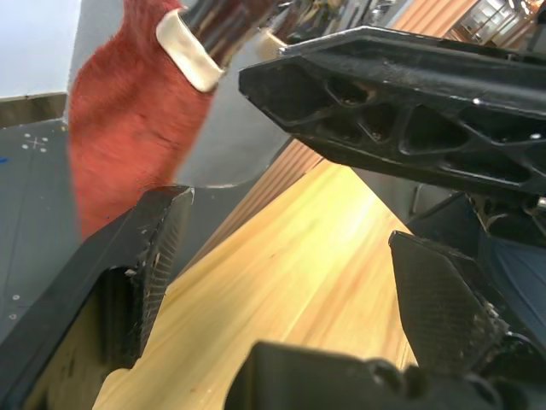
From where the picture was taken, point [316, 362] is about 4.3 cm away.
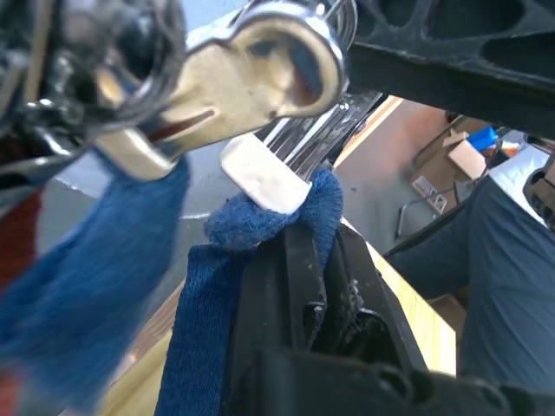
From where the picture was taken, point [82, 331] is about 6.9 cm away.
